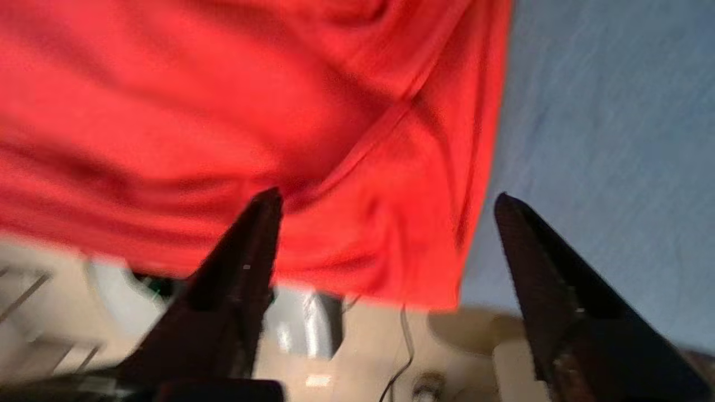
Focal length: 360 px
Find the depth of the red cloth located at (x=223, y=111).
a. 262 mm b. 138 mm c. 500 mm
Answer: b
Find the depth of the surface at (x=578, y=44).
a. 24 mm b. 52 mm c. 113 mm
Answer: c
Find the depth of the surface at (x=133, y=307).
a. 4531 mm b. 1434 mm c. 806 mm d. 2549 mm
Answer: c
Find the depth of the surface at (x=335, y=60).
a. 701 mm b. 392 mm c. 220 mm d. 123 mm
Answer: d
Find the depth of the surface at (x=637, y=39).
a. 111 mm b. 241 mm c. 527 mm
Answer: a
